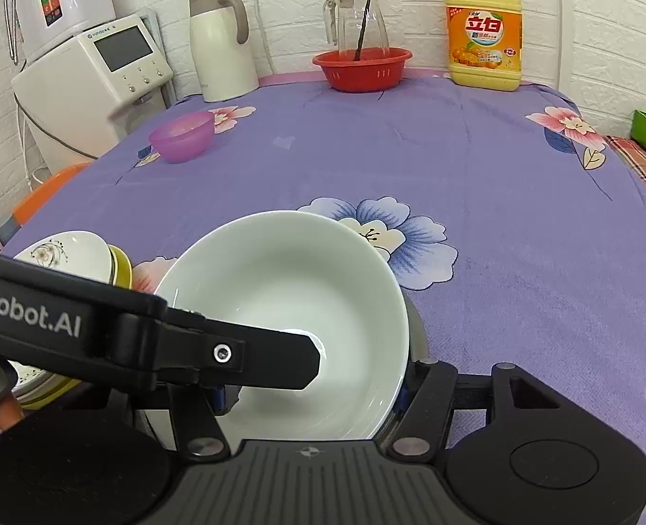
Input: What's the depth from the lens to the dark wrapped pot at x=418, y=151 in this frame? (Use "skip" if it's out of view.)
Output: skip
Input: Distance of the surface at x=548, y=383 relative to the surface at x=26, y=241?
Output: About 587 mm apart.
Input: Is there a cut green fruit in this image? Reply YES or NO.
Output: NO.
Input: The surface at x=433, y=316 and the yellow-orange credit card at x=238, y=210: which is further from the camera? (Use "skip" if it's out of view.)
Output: skip
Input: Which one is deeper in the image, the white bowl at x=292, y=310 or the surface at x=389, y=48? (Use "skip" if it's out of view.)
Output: The surface at x=389, y=48 is the farther one.
